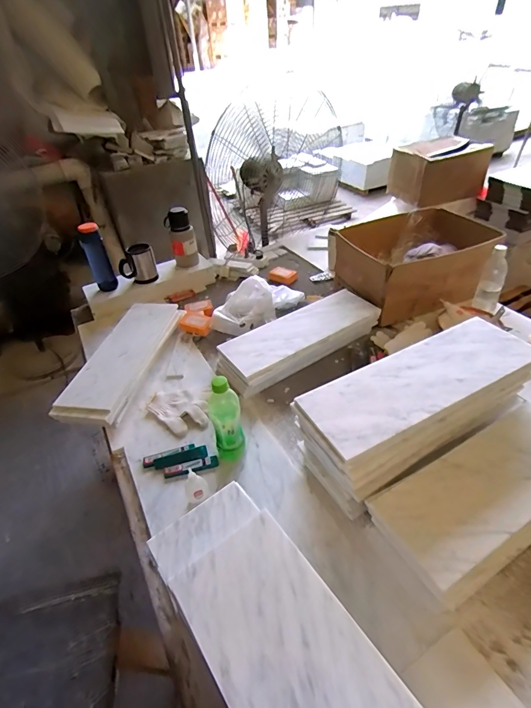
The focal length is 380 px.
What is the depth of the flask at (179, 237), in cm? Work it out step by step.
Edge pixels: (172, 207), (191, 267)
Physical span ≈ 22.7 cm
Apparent span = √((191 - 172)² + (267 - 207)²) = 63 px
Depth = focal length · physical span / apparent span = 380 · 22.7 / 63 = 136.9 cm
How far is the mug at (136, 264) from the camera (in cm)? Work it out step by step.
Edge pixels: (140, 243), (140, 284)
Physical span ≈ 14.5 cm
Apparent span = 284 - 243 = 41 px
Depth = focal length · physical span / apparent span = 380 · 14.5 / 41 = 134.4 cm
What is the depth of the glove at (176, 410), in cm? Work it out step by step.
Edge pixels: (146, 410), (206, 410)
Physical span ≈ 14.7 cm
Apparent span = 206 - 146 = 60 px
Depth = focal length · physical span / apparent span = 380 · 14.7 / 60 = 93.1 cm
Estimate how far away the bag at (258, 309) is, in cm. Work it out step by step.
Edge pixels: (212, 329), (283, 285)
Physical span ≈ 26.7 cm
Apparent span = √((283 - 212)² + (329 - 285)²) = 84 px
Depth = focal length · physical span / apparent span = 380 · 26.7 / 84 = 120.8 cm
